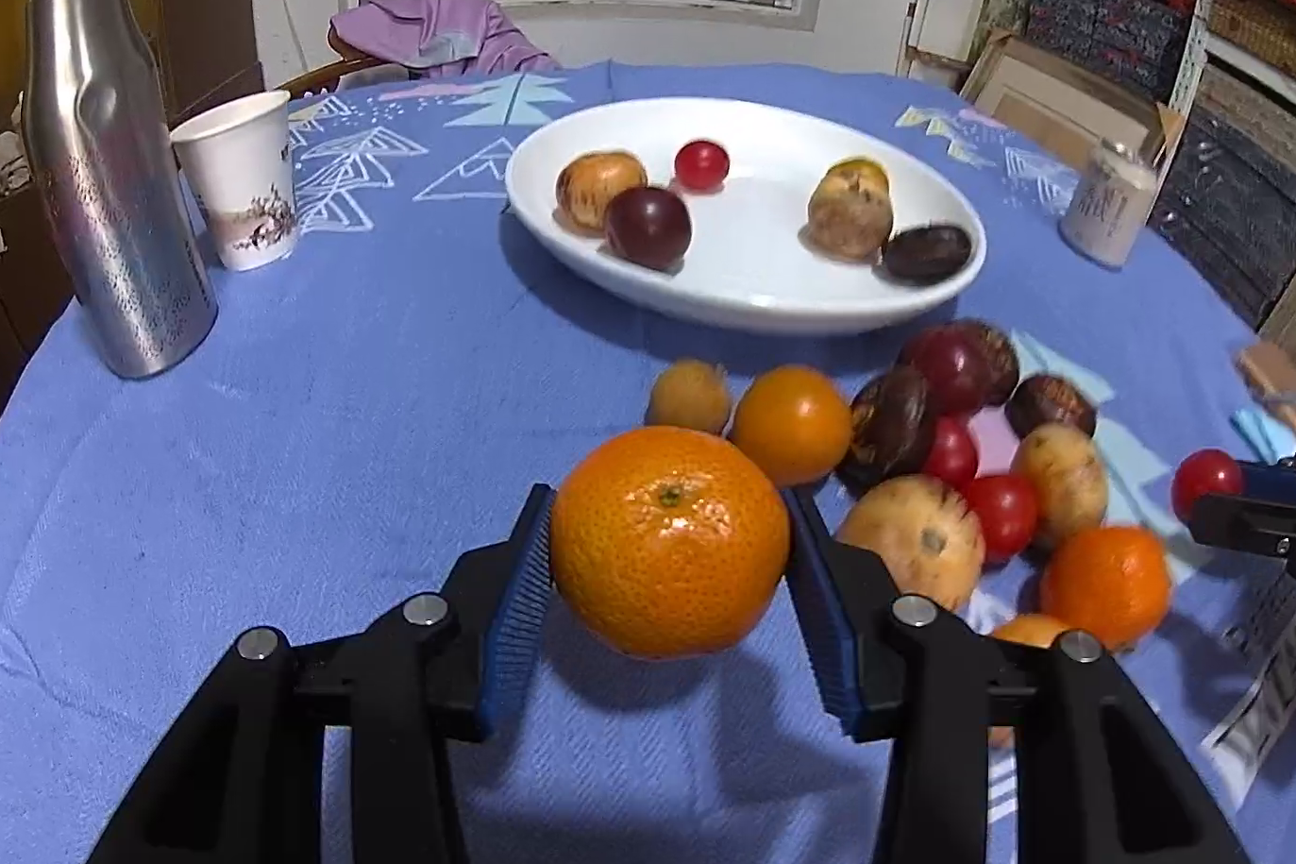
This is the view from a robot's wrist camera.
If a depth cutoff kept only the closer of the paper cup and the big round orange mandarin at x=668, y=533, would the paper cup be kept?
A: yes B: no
B
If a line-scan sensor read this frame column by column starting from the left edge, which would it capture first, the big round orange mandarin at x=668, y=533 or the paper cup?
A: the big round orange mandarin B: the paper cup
B
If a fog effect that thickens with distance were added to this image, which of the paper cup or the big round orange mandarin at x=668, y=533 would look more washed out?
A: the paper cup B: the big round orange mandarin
A
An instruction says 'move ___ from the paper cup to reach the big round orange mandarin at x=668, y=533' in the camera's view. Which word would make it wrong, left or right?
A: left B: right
A
